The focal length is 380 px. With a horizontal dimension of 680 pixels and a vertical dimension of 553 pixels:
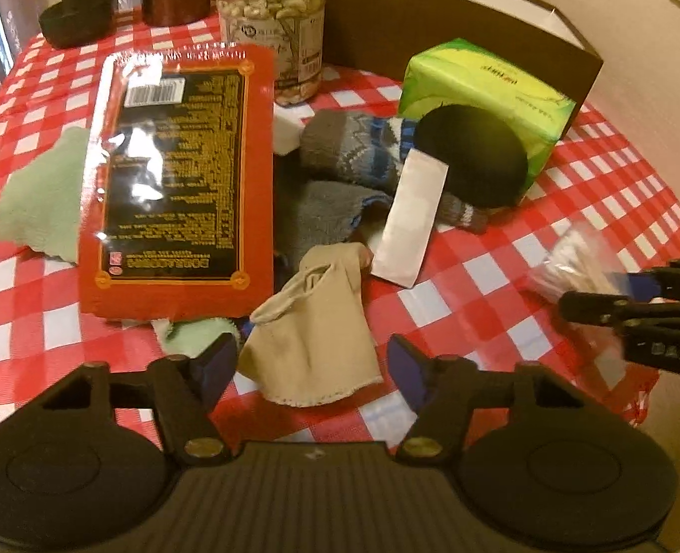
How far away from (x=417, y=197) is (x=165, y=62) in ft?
0.598

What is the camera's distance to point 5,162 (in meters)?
0.235

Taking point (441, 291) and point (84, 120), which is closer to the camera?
point (441, 291)

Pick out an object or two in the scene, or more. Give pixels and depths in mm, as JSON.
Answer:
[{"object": "white sachet", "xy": [411, 218], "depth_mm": 234}, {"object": "nut jar", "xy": [274, 28], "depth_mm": 254}, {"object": "green tissue pack", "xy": [484, 78], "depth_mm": 242}, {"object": "patterned grey-blue sock", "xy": [354, 153], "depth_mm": 235}, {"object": "grey cloth", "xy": [324, 218], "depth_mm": 226}, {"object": "green cloth", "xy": [44, 198], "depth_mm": 181}]

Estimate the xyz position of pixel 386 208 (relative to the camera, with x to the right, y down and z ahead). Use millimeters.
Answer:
(32, -47, 255)

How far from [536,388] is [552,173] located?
322 mm

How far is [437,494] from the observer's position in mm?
49

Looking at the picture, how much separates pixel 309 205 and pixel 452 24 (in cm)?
25.6

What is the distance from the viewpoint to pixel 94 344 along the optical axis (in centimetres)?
17.8

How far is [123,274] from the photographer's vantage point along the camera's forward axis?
0.171 meters

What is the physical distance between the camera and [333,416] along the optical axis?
7.24 inches

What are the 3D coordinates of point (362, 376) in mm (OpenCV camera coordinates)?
(10, 44, 160)

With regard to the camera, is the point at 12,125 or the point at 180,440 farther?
the point at 12,125

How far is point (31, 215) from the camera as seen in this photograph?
0.583 feet

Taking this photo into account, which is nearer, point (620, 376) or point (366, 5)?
point (620, 376)

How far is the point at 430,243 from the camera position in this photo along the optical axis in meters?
0.255

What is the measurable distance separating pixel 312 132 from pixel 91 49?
0.408 meters

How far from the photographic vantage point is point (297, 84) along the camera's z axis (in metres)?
0.311
